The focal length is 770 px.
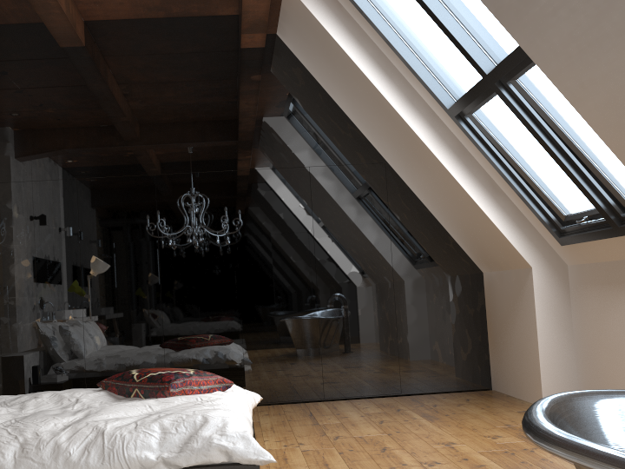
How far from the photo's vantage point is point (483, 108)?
5139 millimetres

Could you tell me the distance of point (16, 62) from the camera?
21.2 ft

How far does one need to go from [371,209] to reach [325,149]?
657 millimetres

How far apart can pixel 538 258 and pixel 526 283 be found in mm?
227

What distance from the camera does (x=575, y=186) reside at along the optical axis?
4913 mm

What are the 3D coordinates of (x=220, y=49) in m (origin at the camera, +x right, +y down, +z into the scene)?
(-0.80, -1.59, 6.66)

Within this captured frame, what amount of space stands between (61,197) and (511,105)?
378cm

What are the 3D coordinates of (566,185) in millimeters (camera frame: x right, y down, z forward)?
(1613, -311, 4999)

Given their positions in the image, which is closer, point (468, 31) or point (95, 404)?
point (95, 404)

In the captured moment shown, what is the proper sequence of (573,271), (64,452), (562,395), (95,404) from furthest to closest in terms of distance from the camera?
(573,271)
(95,404)
(64,452)
(562,395)

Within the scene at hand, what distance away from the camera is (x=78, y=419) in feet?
11.5

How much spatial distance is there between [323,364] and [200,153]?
208 cm

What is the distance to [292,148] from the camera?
6.65m

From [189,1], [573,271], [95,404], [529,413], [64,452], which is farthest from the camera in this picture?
[189,1]

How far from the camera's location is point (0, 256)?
20.7ft

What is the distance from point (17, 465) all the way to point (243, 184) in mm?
3762

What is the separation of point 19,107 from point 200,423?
4161 millimetres

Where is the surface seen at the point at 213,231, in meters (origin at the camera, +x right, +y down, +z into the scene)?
(-0.84, -0.03, 6.52)

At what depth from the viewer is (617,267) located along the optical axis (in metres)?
4.96

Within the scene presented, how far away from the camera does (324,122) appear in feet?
22.0

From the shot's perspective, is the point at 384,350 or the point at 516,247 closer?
the point at 516,247

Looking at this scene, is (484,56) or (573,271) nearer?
(484,56)

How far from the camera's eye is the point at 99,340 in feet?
20.8
